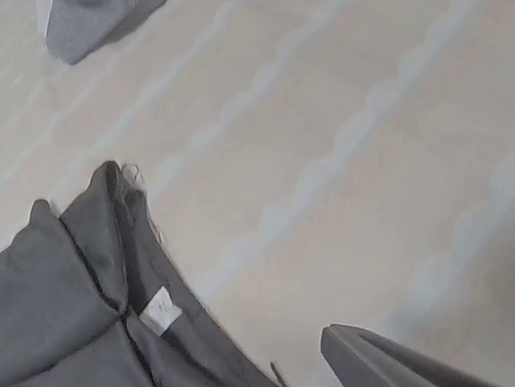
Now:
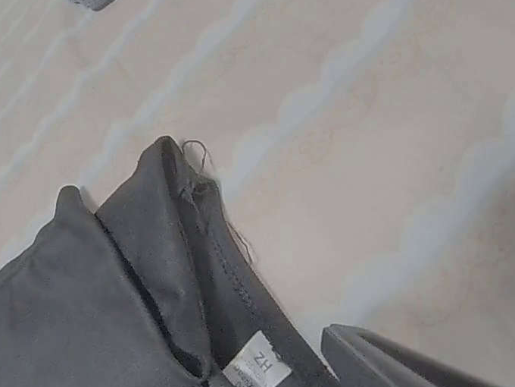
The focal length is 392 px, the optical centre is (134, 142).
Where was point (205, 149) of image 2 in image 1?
[138, 170]
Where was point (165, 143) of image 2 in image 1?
[110, 164]
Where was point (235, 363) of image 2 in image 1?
[146, 311]
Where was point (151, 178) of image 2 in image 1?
[97, 187]
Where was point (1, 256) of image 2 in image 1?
out of view
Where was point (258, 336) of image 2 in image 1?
[162, 290]
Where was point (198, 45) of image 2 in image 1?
[142, 95]
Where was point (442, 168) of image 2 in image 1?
[288, 177]
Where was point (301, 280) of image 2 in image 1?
[192, 253]
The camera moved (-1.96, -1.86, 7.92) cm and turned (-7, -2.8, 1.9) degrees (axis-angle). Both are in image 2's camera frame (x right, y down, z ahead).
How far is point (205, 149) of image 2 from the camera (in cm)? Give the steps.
Same point in image 1: (138, 170)
Lens distortion: small
Without the rotation = (138, 170) rotated by (7, 2.8, -1.9) degrees = (157, 122)
Disparity in x = 157 − 205 = -48 px
Pixels from centre = 157 − 134 = 23 px
Depth = (focal length × move right − pixels from centre × move ahead) / disparity = (392 × (-1.96) − 23 × 7.92) / (-48) = (-768.32 − 182.16) / (-48) = -950.48 / (-48) = 19.8 cm
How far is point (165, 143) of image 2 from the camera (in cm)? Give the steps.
Same point in image 1: (110, 164)
Lens distortion: small
Without the rotation = (110, 164) rotated by (7, 2.8, -1.9) degrees = (129, 117)
Disparity in x = 129 − 165 = -36 px
Pixels from centre = 129 − 134 = -5 px
Depth = (focal length × move right − pixels from centre × move ahead) / disparity = (392 × (-1.96) − (-5) × 7.92) / (-36) = (-768.32 − (-39.6)) / (-36) = -728.72 / (-36) = 20.2 cm
